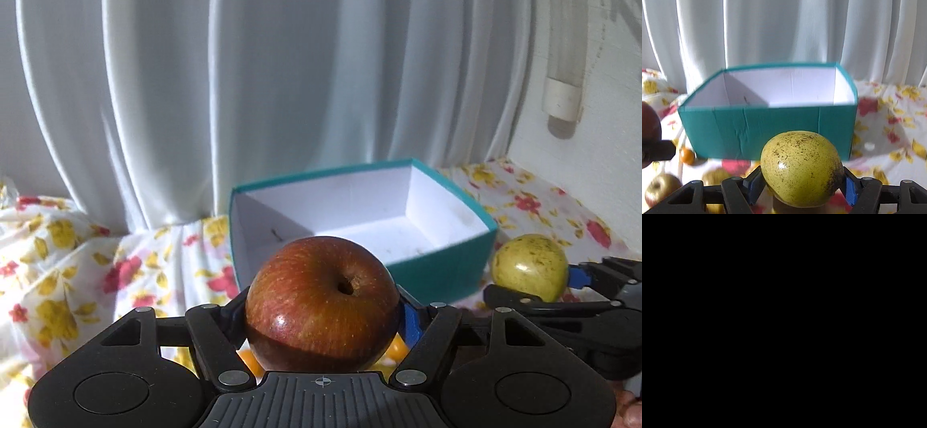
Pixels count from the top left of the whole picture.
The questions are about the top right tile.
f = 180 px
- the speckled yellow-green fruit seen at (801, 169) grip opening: 5.1 centimetres
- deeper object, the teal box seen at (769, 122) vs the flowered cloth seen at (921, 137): the flowered cloth
